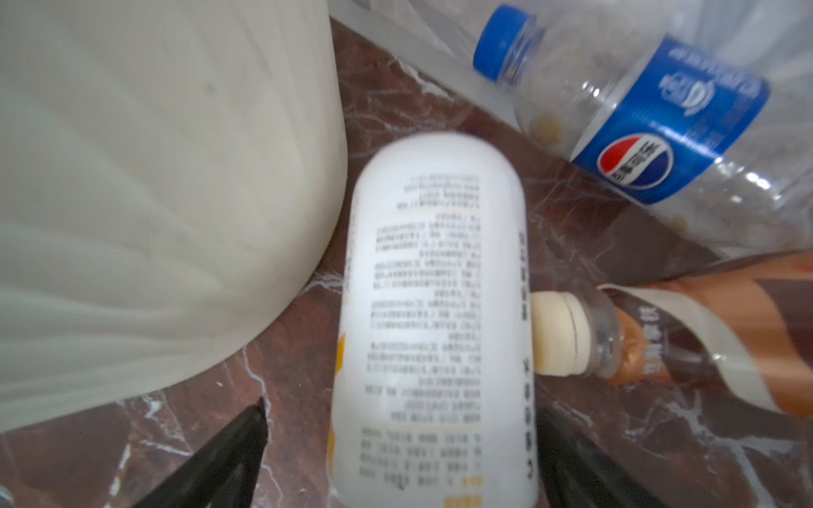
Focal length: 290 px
**Question:** To drag a cursor across this photo from the brown-labelled bottle at pixel (715,330) to the white-labelled bottle at pixel (433,436), which way would you move the mouse, left or right?
**Answer:** left

**Question:** If the screen darkens row by row starting at the top, which of the white-labelled bottle at pixel (433,436) or the brown-labelled bottle at pixel (715,330) goes dark first?
**Answer:** the brown-labelled bottle

**Question:** If the gripper moves right in the camera's view, relative to the brown-labelled bottle at pixel (715,330) is it heading away from it or toward it?
**Answer:** toward it

